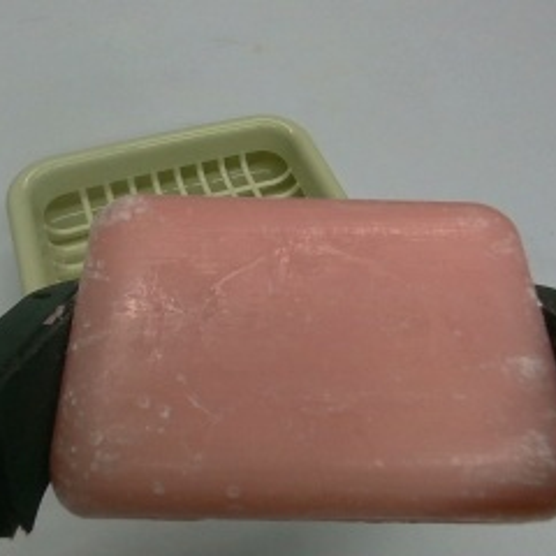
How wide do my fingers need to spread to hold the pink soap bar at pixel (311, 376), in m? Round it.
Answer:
I'd put it at 0.05 metres.
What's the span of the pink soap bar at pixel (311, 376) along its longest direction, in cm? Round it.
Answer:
Looks like 7 centimetres.
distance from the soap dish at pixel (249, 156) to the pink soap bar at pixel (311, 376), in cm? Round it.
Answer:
Somewhere around 16 centimetres.
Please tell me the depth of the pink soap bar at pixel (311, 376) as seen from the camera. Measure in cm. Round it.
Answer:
About 7 centimetres from the camera.
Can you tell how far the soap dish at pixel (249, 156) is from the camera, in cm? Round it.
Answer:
Somewhere near 22 centimetres.
